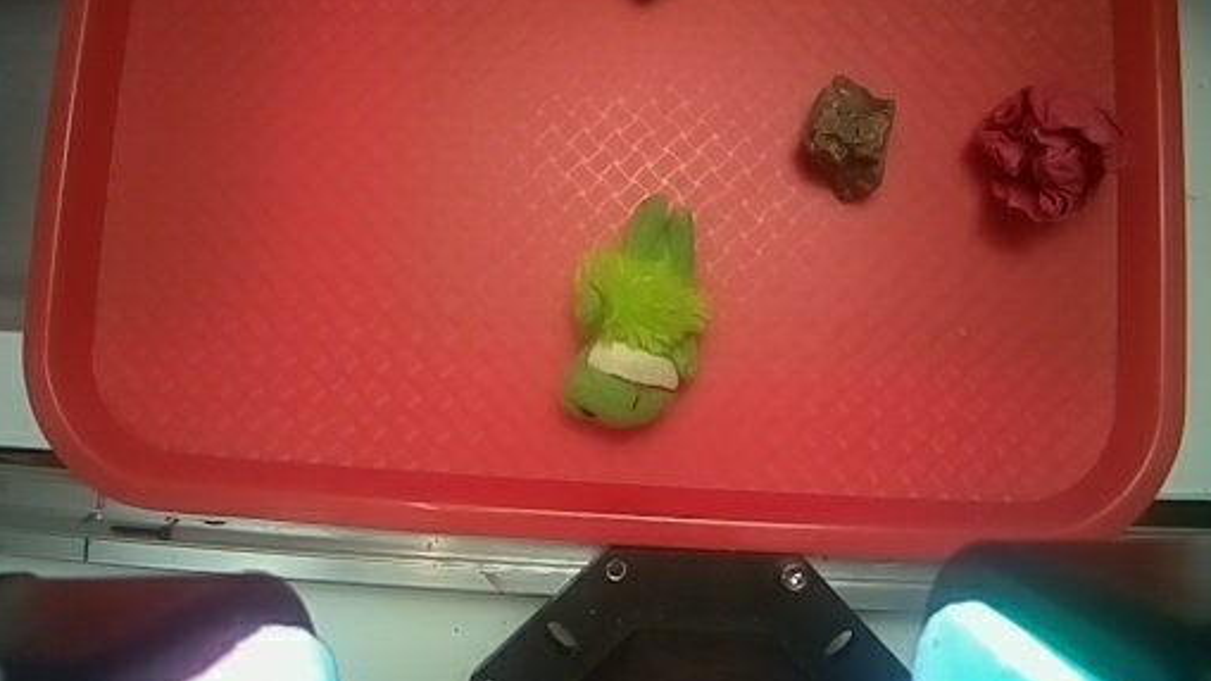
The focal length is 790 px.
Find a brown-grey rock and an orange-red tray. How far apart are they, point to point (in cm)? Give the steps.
Brown-grey rock: pixel (848, 134), depth: about 26.7 cm
Orange-red tray: pixel (358, 32), depth: about 28.8 cm
Gap across the image: about 18.0 cm
Depth gap = 28.8 - 26.7 = 2.1 cm
Total distance = sqrt(gap across the image^2 + depth gap^2) = sqrt(18.0^2 + 2.1^2) = 18.1 cm
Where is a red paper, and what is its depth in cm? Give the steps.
Position in the image: (1045, 151)
Edges: (996, 199), (1092, 103)
Span in pixels = sqrt((1092 - 996)^2 + (199 - 103)^2) = 136 px
Actual span: about 4.3 cm
Depth = focal length * actual span / span in pixels = 790 * 4.3 / 136 = 25.0 cm
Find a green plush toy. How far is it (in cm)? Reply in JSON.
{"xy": [636, 320], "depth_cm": 25.2}
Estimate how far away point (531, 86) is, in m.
0.287
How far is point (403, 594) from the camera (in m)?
0.277
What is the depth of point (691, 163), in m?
0.286
